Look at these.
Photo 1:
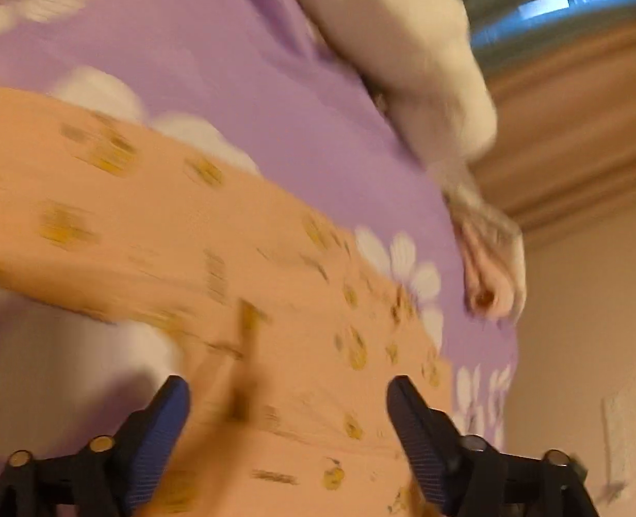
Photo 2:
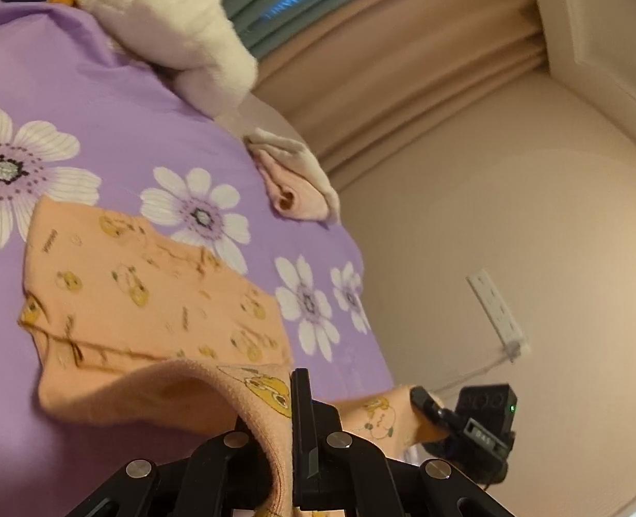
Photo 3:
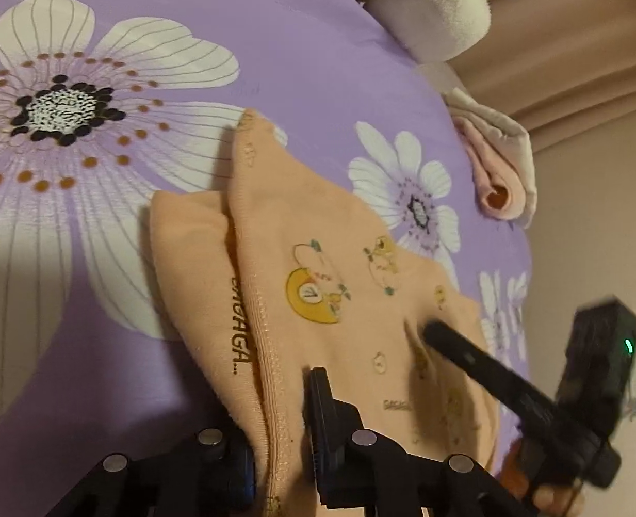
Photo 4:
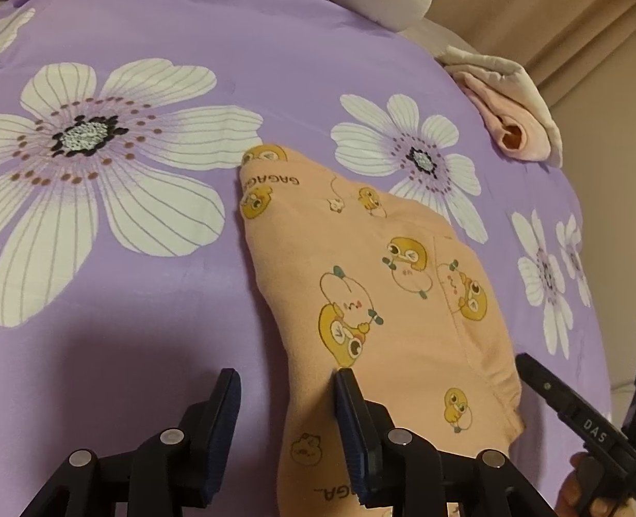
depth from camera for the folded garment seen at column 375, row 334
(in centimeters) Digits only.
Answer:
15.7
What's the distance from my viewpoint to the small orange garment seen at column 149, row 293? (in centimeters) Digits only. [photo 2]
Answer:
29.9
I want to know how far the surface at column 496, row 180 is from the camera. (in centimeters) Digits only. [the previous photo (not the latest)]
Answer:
48.7
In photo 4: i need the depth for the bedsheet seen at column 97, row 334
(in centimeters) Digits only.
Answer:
11.6
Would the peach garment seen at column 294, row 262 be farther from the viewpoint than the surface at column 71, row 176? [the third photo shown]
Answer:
Yes.
